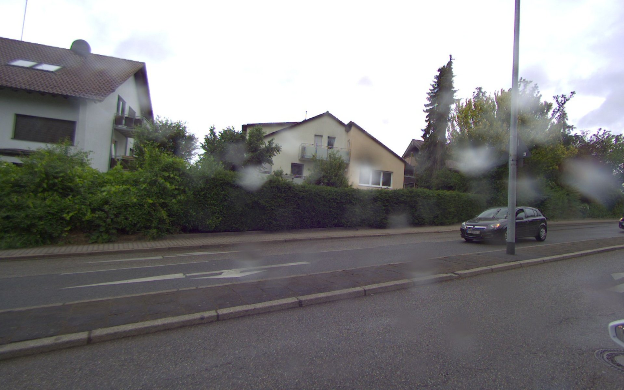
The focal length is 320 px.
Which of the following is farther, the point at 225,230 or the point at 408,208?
the point at 408,208

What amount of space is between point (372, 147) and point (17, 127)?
970 inches

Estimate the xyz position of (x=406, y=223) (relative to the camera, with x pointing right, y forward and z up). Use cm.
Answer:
(567, 1981, -157)

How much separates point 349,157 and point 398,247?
1889 cm

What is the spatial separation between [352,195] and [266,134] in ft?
45.1

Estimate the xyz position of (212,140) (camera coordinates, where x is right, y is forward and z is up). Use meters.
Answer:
(-7.84, 24.63, 4.20)

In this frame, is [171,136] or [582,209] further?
[582,209]

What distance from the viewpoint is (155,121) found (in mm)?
16064

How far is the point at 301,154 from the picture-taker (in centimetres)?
2792

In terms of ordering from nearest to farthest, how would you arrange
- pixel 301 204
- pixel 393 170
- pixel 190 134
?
pixel 301 204
pixel 190 134
pixel 393 170

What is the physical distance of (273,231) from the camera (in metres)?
15.0

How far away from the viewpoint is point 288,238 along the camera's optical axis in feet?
43.6

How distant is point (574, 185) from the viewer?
35.2m

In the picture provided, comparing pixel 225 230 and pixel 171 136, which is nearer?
pixel 225 230

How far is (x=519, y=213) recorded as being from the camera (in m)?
13.0

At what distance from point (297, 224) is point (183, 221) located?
17.4ft

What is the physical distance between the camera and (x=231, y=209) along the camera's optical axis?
1396cm

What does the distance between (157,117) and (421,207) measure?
15697 millimetres

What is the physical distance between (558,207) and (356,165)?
20.0 metres

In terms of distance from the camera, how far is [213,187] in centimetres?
1355

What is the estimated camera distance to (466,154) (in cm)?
2717

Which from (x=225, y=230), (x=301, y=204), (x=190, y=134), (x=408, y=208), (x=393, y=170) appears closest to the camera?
(x=225, y=230)

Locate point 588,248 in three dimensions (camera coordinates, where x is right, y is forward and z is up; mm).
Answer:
(8454, 9857, -1515)
